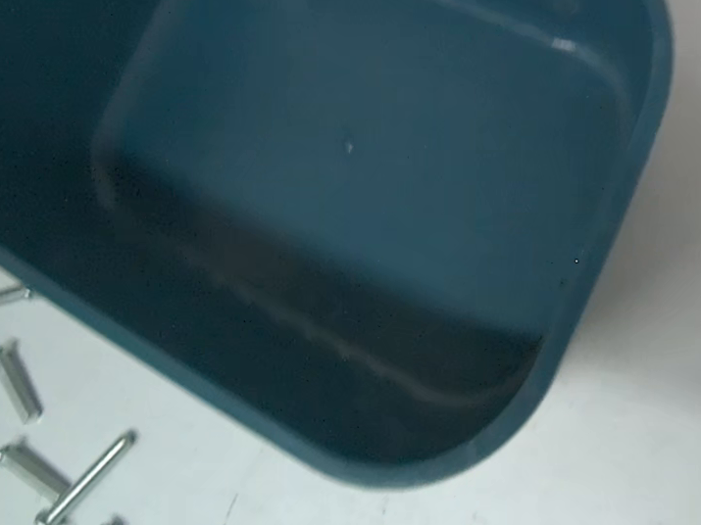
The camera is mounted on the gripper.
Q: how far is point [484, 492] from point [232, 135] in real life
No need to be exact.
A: 7 inches.
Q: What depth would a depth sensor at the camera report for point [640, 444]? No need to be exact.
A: 8 inches.
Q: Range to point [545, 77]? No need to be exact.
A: 9 inches.
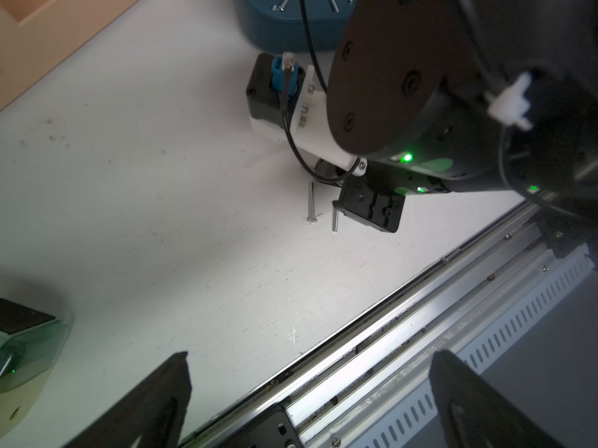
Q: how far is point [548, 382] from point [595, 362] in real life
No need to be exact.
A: 4 inches.
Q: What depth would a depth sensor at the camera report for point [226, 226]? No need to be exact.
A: 11 inches.
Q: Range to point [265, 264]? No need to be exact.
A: 11 inches.
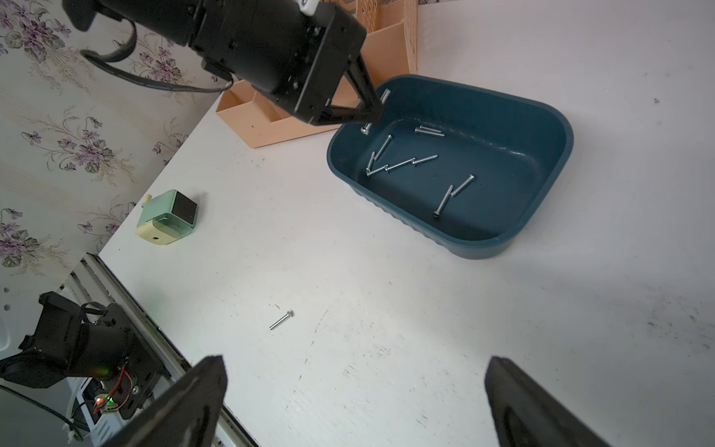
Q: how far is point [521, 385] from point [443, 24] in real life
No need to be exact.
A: 22 inches.
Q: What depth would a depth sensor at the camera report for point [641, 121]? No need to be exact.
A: 12 inches.
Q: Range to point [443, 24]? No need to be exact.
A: 19 inches.
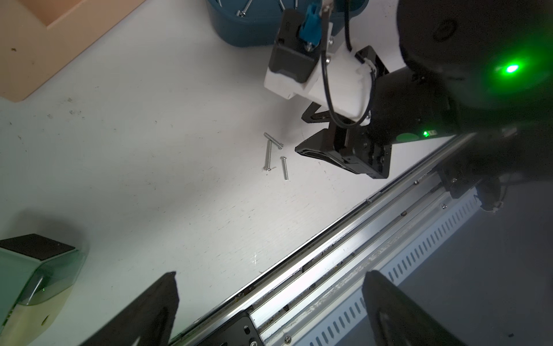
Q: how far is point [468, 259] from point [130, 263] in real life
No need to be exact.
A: 22 inches.
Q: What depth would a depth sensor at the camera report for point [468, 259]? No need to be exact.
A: 15 inches.
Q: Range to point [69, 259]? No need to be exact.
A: 8 inches.
